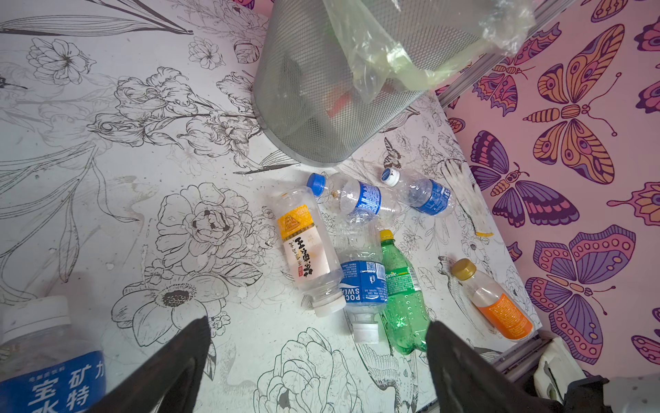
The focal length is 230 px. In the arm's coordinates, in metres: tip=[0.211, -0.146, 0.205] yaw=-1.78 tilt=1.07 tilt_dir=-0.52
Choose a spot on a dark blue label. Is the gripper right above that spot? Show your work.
Dark blue label: pixel (363, 284)
Spot straight below the gripper: (227, 340)
Gap right in the picture ≈ 0.139 m
Gap up in the picture ≈ 0.056 m
Picture right, in the arm's axes = (cos(yaw), sin(yaw)) = (cos(-1.78), sin(-1.78)) = (-0.208, -0.978)
Picture up, in the arm's axes = (-sin(yaw), cos(yaw)) = (0.978, -0.208)
Move = gap right × picture right + gap up × picture up = 0.139 × (-0.208, -0.978) + 0.056 × (0.978, -0.208) = (0.026, -0.148) m
Goal = tip + move = (0.211, -0.146) + (0.026, -0.148) = (0.237, -0.294) m
Length of the move = √(0.026² + (-0.148)²) = 0.150 m
Lined up (within 0.02 m)? 0.150 ≥ 0.02, so no
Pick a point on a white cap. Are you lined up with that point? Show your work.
White cap: pixel (365, 330)
Spot straight below the gripper: (227, 340)
Gap right in the picture ≈ 0.149 m
Gap up in the picture ≈ 0.010 m
Picture right, in the arm's axes = (cos(yaw), sin(yaw)) = (cos(-1.78), sin(-1.78)) = (-0.208, -0.978)
Picture up, in the arm's axes = (-sin(yaw), cos(yaw)) = (0.978, -0.208)
Move = gap right × picture right + gap up × picture up = 0.149 × (-0.208, -0.978) + 0.010 × (0.978, -0.208) = (-0.021, -0.148) m
Goal = tip + move = (0.211, -0.146) + (-0.021, -0.148) = (0.190, -0.294) m
Length of the move = √((-0.021)² + (-0.148)²) = 0.149 m
Lined up (within 0.02 m)? 0.149 ≥ 0.02, so no
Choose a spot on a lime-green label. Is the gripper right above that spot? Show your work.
Lime-green label: pixel (402, 278)
Spot straight below the gripper: (227, 340)
Gap right in the picture ≈ 0.209 m
Gap up in the picture ≈ 0.070 m
Picture right, in the arm's axes = (cos(yaw), sin(yaw)) = (cos(-1.78), sin(-1.78)) = (-0.208, -0.978)
Picture up, in the arm's axes = (-sin(yaw), cos(yaw)) = (0.978, -0.208)
Move = gap right × picture right + gap up × picture up = 0.209 × (-0.208, -0.978) + 0.070 × (0.978, -0.208) = (0.025, -0.219) m
Goal = tip + move = (0.211, -0.146) + (0.025, -0.219) = (0.236, -0.365) m
Length of the move = √(0.025² + (-0.219)²) = 0.220 m
Lined up (within 0.02 m)? 0.220 ≥ 0.02, so no
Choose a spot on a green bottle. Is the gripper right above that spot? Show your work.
Green bottle: pixel (404, 316)
Spot straight below the gripper: (227, 340)
Gap right in the picture ≈ 0.214 m
Gap up in the picture ≈ 0.027 m
Picture right, in the arm's axes = (cos(yaw), sin(yaw)) = (cos(-1.78), sin(-1.78)) = (-0.208, -0.978)
Picture up, in the arm's axes = (-sin(yaw), cos(yaw)) = (0.978, -0.208)
Move = gap right × picture right + gap up × picture up = 0.214 × (-0.208, -0.978) + 0.027 × (0.978, -0.208) = (-0.018, -0.215) m
Goal = tip + move = (0.211, -0.146) + (-0.018, -0.215) = (0.193, -0.361) m
Length of the move = √((-0.018)² + (-0.215)²) = 0.216 m
Lined up (within 0.02 m)? 0.216 ≥ 0.02, so no
